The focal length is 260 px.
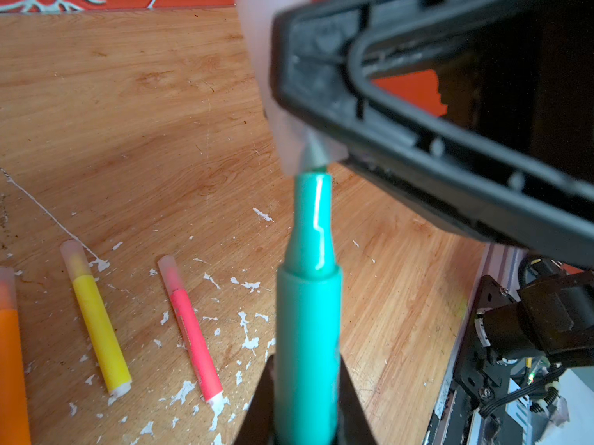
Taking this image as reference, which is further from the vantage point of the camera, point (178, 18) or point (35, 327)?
point (178, 18)

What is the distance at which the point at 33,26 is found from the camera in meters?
0.356

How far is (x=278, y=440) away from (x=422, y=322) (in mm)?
348

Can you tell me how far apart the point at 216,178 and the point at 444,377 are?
0.373 metres

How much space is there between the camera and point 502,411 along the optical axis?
1.082ft

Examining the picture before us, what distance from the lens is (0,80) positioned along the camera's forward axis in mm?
303

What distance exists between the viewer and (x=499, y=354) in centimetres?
35.3

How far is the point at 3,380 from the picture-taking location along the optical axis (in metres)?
0.187

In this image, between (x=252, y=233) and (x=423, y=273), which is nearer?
(x=252, y=233)

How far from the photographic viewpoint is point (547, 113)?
0.057 m

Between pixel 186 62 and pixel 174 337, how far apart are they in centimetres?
40.4

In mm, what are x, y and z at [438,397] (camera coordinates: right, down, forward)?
(168, 194, 313)

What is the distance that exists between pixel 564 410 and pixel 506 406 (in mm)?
104

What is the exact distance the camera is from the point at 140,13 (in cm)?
45.2

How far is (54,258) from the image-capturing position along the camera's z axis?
9.49 inches

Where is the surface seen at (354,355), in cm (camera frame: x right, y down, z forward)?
(6.5, 14.1, 29.9)

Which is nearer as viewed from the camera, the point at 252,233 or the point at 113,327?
the point at 113,327

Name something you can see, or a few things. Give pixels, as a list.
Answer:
- green pen (307, 316)
